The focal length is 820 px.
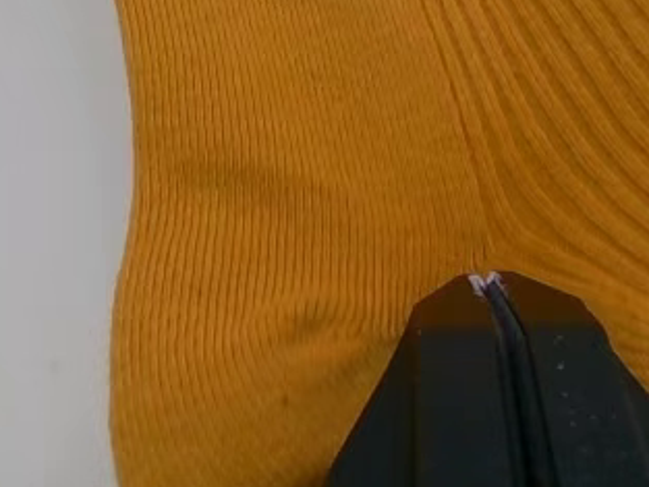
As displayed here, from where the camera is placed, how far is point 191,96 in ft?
0.362

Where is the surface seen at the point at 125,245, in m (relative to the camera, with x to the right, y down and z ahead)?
(-0.024, 0.000, 0.103)

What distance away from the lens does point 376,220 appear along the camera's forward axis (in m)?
0.103

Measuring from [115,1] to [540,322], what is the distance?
8.1 cm

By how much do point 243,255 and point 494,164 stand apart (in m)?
0.034

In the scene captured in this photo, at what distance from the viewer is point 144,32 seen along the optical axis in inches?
4.61

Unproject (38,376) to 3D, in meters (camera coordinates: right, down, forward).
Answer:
(-0.035, 0.016, 0.105)

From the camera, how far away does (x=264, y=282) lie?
0.098m

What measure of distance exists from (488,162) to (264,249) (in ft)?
0.102

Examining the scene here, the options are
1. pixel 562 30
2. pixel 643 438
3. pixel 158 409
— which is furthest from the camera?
pixel 562 30

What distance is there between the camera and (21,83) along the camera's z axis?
126 millimetres

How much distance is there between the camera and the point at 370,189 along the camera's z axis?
4.11 inches

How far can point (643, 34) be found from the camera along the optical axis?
0.351ft

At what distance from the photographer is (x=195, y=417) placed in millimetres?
87

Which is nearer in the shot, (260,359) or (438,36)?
(260,359)

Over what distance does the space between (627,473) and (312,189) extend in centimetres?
5.6

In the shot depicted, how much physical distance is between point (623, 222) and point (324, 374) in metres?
0.042

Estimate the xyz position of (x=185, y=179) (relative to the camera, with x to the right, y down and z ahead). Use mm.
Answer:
(-17, -8, 105)

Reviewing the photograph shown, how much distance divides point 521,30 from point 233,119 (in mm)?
43

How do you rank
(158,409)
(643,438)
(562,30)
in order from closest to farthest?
(643,438) < (158,409) < (562,30)

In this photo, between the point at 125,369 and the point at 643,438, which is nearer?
the point at 643,438

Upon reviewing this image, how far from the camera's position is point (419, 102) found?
0.360 ft

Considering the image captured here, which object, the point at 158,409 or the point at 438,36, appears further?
the point at 438,36
